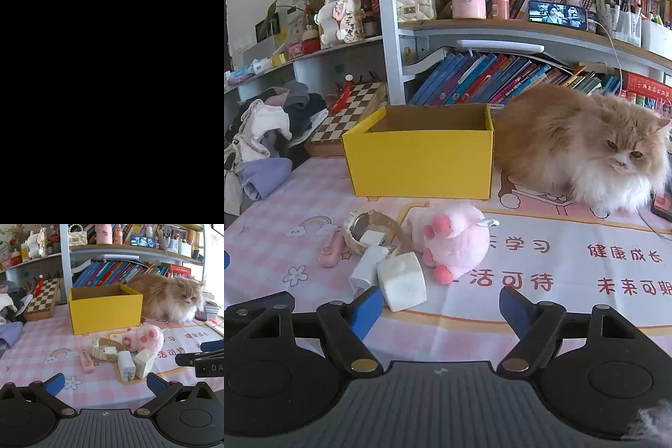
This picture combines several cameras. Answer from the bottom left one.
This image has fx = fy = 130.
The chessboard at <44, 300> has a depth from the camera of 537 mm.
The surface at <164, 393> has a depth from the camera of 75 mm.
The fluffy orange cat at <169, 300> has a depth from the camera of 461 mm.
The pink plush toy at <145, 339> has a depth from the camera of 298 mm.
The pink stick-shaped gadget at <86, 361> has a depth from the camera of 285 mm.
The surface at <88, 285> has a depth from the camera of 727 mm.
